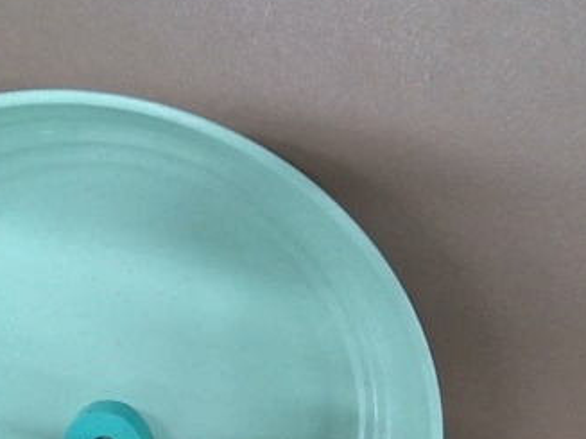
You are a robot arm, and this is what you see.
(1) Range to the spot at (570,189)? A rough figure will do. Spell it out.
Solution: eight inches
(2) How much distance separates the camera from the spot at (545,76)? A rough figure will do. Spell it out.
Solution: eight inches
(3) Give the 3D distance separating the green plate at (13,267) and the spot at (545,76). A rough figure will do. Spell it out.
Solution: six inches
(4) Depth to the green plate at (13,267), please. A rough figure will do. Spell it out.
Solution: eight inches
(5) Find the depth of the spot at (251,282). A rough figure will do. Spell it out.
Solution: eight inches
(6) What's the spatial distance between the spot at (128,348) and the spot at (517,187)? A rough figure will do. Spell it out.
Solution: five inches
